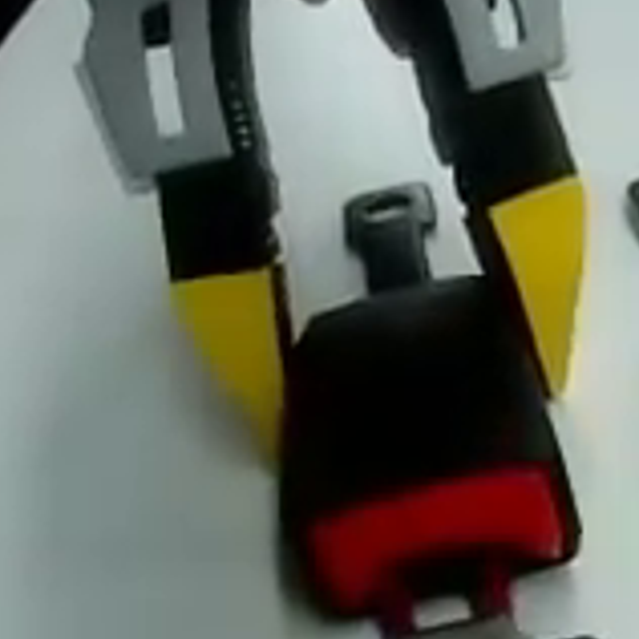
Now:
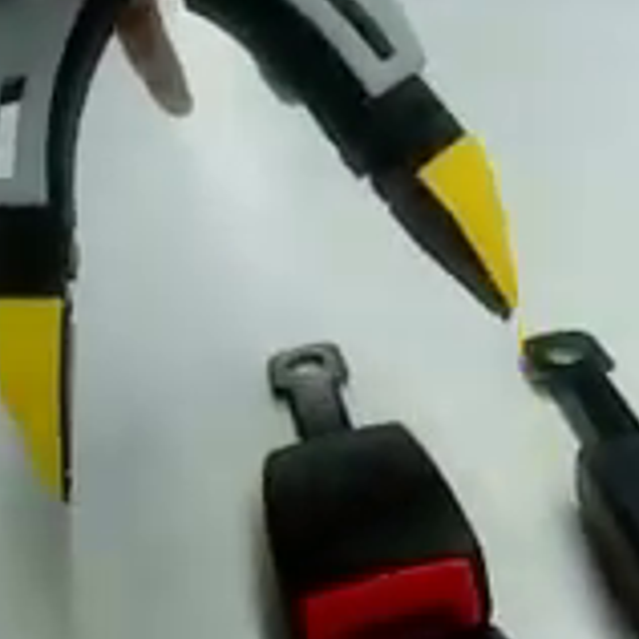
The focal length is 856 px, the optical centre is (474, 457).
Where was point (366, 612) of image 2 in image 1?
[408, 539]
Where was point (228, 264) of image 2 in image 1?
[302, 113]
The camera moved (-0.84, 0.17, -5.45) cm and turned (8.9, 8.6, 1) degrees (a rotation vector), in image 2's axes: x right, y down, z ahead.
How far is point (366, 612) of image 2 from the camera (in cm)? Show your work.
Same point in image 1: (408, 539)
Lens distortion: small
Corrected for the turn = (408, 539) rotated by (-8.9, -8.6, -1) degrees = (275, 683)
Shift in x = 275 − 366 = -91 px
Pixels from centre = 275 − 474 = -199 px
Depth = (focal length × move right − pixels from centre × move ahead) ÷ shift = (856 × (-0.84) − (-199) × (-5.45)) ÷ (-91) = (-719.04 − 1084.55) ÷ (-91) = -1803.59 ÷ (-91) = 19.8 cm
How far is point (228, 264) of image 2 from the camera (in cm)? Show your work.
Same point in image 1: (302, 113)
Lens distortion: too large to triangulate
Estimated depth ≈ 41.4 cm
